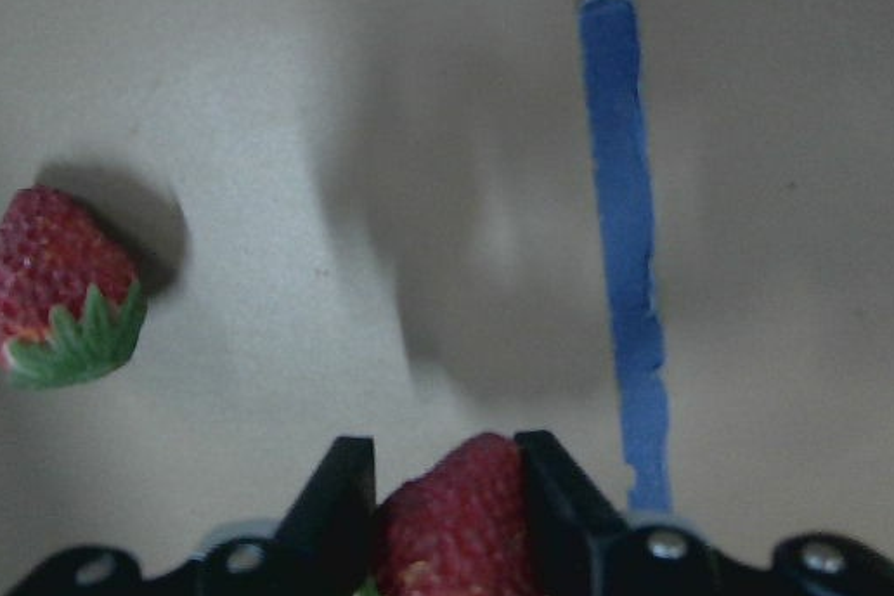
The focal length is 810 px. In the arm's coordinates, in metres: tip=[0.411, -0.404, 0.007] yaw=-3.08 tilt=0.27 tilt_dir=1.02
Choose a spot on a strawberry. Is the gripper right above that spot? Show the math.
Strawberry: pixel (56, 305)
Going straight down, the gripper lands at: (448, 431)
Error right in the image ~ -0.068 m
Error up in the image ~ 0.041 m
Image right, in the arm's axes = (cos(yaw), sin(yaw)) = (cos(-3.08), sin(-3.08)) = (-0.998, -0.062)
Image up, in the arm's axes = (-sin(yaw), cos(yaw)) = (0.062, -0.998)
Move = error right * image right + error up * image up = -0.068 * (-0.998, -0.062) + 0.041 * (0.062, -0.998) = (0.070, -0.037) m
Target = tip + move = (0.411, -0.404) + (0.070, -0.037) = (0.481, -0.441) m
Distance to move = sqrt(0.070**2 + (-0.037)**2) = 0.079 m
Lined up (within 0.02 m)? 0.079 >= 0.02, so no
